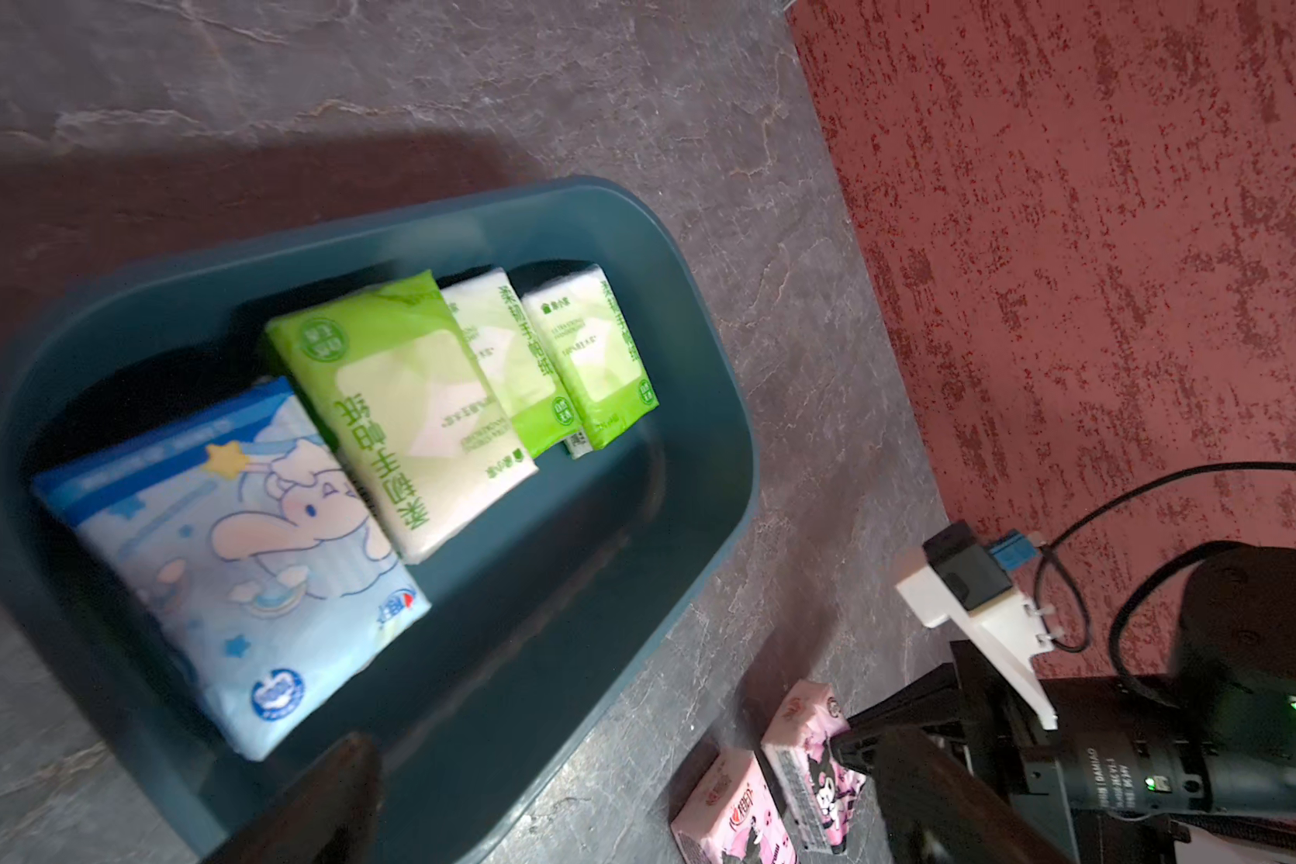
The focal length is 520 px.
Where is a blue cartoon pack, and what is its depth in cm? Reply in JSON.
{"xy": [225, 515], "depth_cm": 12.3}
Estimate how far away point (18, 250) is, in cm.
15.2
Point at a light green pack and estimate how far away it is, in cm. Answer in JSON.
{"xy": [374, 354], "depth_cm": 15.5}
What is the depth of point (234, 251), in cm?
13.0
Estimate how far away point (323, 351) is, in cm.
14.7
